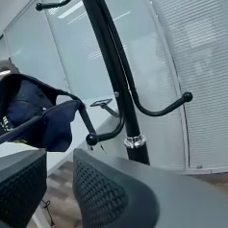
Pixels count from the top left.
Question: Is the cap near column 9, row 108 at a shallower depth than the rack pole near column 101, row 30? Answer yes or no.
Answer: yes

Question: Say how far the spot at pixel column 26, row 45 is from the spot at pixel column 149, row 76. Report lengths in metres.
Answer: It's about 1.635 metres.

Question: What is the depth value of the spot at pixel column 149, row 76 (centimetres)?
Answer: Maybe 121.4 centimetres.

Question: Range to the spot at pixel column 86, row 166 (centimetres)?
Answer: 9.5 centimetres, roughly.

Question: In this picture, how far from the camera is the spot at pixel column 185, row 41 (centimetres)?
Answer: Looks like 100.7 centimetres.

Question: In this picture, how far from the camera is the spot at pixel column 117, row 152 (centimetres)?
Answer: Its depth is about 150.9 centimetres.

